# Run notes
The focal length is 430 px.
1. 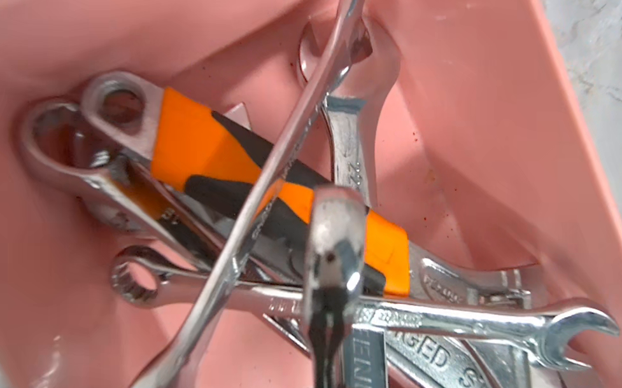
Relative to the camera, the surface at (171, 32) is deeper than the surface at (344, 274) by 0.045m.
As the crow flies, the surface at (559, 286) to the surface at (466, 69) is 0.079m.
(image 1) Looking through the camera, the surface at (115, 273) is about 0.147m away.
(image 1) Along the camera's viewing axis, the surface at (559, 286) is 0.151m out.
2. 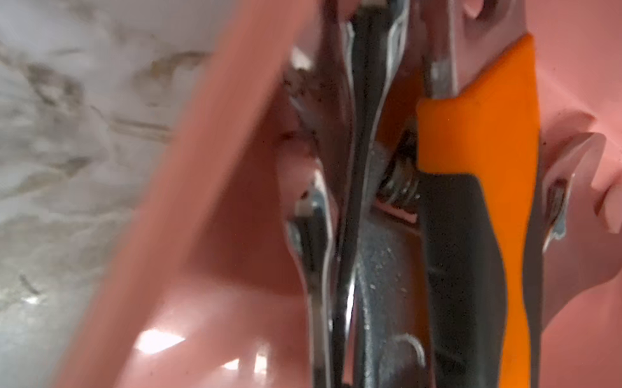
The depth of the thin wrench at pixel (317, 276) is 0.085m.
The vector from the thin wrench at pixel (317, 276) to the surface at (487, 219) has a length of 0.033m.
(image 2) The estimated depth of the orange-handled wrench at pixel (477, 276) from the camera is 0.075m.
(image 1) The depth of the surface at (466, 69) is 0.143m.
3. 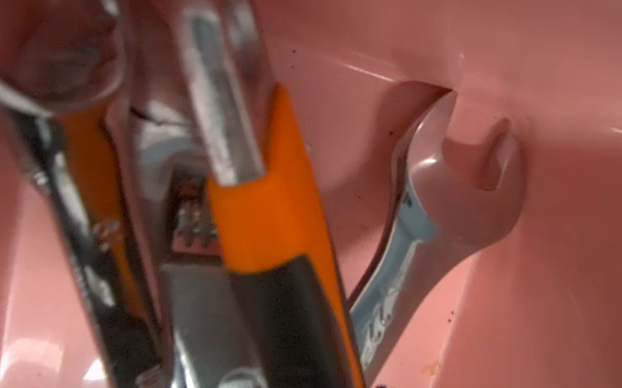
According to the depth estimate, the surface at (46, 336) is 0.119m from the camera.
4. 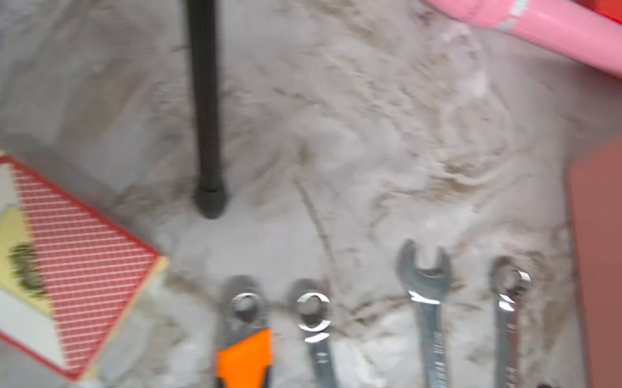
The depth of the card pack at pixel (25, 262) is 0.203m.
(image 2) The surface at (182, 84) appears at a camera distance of 0.099m.
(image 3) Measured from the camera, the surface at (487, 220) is 0.122m away.
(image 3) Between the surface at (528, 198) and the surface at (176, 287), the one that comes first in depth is the surface at (176, 287).
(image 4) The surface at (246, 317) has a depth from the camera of 0.240m.
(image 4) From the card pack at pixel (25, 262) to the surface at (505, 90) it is 0.311m.
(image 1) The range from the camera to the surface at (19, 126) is 0.127m.
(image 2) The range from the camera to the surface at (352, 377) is 0.096m.
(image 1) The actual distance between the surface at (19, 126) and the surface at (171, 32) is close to 0.050m.
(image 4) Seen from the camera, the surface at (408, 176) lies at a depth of 0.280m.
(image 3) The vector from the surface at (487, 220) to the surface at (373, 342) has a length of 0.046m.
